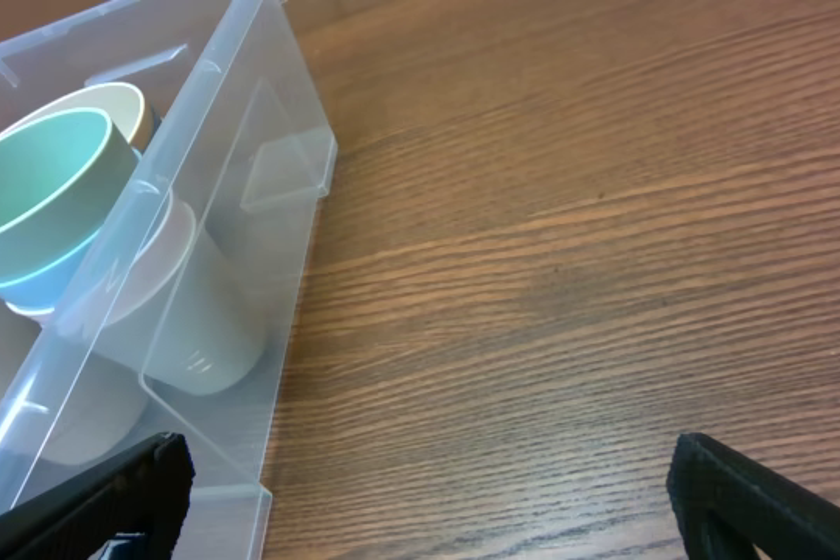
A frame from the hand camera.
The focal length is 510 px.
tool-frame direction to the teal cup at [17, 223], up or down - up
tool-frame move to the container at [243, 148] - left by 3.4in / up by 1.1in / forward by 6.8in
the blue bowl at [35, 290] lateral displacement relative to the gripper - left by 5.3in
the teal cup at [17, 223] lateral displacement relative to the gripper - left by 5.0in
